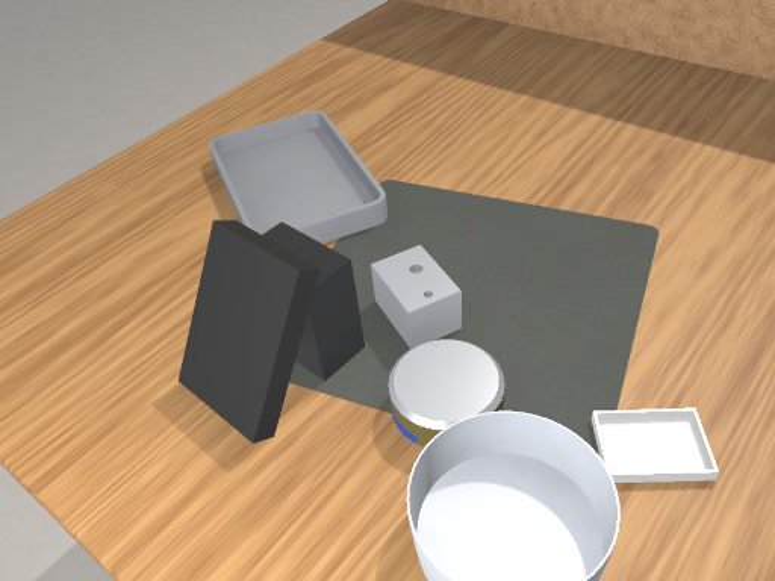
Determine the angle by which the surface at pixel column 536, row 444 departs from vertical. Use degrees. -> about 4°
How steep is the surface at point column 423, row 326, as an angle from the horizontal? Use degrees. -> about 90°
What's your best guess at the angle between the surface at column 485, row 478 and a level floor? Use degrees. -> about 0°
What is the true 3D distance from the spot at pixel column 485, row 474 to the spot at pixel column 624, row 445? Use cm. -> about 10.2 cm
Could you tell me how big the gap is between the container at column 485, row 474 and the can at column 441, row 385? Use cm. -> about 0.6 cm
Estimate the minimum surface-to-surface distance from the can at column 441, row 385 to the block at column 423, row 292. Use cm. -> about 2.3 cm
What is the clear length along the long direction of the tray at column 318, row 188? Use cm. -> about 20.4 cm
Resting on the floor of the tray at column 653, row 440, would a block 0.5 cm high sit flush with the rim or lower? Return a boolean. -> true
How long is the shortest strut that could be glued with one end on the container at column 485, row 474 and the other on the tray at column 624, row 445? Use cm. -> about 1.8 cm
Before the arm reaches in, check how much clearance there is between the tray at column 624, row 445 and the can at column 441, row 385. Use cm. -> about 6.4 cm
